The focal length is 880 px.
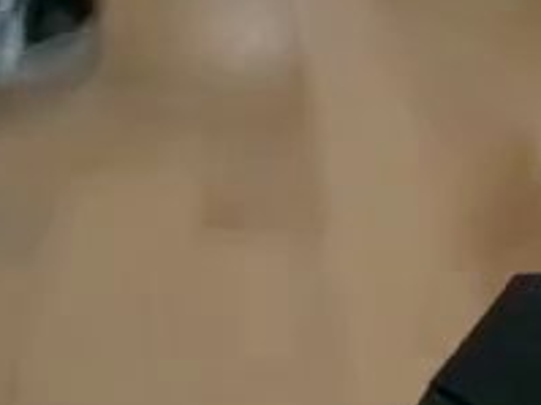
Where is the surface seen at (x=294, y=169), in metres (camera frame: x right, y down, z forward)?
(0.009, -0.010, 0.275)

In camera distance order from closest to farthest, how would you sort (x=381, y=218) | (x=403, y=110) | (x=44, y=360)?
(x=44, y=360)
(x=381, y=218)
(x=403, y=110)

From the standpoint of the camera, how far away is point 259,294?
22.9 cm

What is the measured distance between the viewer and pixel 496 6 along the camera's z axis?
0.399 meters

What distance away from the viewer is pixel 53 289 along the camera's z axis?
0.223 m

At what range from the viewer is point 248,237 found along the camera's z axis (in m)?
0.246

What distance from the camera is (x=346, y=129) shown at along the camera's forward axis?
299 mm

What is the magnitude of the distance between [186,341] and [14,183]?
72 mm

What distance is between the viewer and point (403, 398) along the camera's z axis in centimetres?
20.6

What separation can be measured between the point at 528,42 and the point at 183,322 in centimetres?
22.9

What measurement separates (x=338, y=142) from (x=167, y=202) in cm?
6.4

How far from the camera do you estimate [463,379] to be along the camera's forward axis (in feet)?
0.248

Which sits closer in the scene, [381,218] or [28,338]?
[28,338]

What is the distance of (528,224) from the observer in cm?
26.7

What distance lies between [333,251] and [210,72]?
99mm

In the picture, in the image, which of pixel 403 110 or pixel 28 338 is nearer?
pixel 28 338

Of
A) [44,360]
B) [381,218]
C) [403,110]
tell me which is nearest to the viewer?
[44,360]

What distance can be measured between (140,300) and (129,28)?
138 millimetres

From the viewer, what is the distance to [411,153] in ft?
0.957

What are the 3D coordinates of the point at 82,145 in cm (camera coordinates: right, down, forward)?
(-5.2, -1.7, 27.0)

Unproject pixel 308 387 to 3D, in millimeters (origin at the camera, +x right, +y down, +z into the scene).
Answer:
(10, 42, 206)

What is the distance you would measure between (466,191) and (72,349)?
5.14 inches
